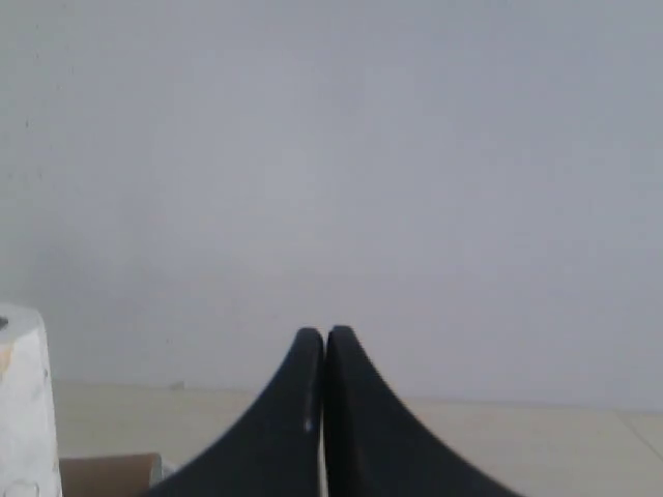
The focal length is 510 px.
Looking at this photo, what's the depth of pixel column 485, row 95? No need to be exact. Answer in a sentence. I'd estimate 62 cm.
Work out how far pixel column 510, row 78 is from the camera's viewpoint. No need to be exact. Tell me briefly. Roughly 61 cm.
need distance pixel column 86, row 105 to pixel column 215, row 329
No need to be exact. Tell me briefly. Estimated: 34 cm.
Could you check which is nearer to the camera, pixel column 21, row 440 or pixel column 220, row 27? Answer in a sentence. It's pixel column 21, row 440.
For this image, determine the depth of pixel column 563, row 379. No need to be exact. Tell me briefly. 67 cm.
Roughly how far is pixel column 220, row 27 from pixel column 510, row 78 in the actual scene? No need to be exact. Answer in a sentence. My estimate is 36 cm.
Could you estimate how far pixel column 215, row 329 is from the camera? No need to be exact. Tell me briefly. 69 cm.
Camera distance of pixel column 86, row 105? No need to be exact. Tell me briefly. About 66 cm from the camera.
